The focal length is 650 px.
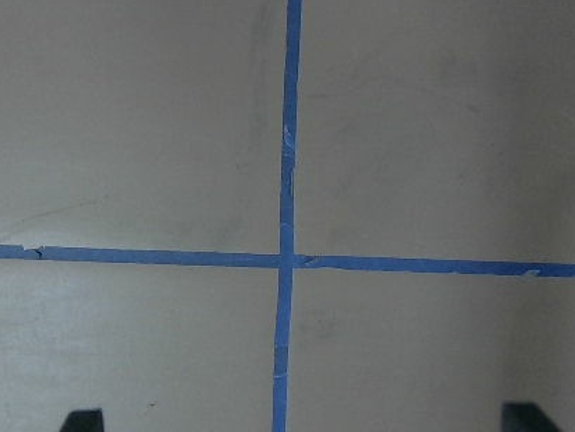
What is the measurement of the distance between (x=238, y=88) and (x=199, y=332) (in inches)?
7.06

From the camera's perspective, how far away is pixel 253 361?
482 mm

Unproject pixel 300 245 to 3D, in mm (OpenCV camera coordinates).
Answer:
(9, 21, 475)

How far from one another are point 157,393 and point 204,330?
5.9 centimetres

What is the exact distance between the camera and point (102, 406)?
479 millimetres

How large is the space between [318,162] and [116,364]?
208mm

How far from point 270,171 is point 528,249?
195mm

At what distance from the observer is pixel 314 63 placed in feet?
1.521

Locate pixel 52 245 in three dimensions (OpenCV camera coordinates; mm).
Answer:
(-171, 21, 466)

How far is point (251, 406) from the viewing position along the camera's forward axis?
0.485 metres

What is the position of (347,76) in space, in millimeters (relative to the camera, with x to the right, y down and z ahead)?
(43, -100, 466)

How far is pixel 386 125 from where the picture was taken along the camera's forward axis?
1.544ft

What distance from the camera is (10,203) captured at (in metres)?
0.461

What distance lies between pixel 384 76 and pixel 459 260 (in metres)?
0.145

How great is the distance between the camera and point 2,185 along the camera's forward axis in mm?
459

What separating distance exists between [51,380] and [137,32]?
0.859 ft

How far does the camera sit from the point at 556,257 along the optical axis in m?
0.486

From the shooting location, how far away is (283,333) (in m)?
0.481
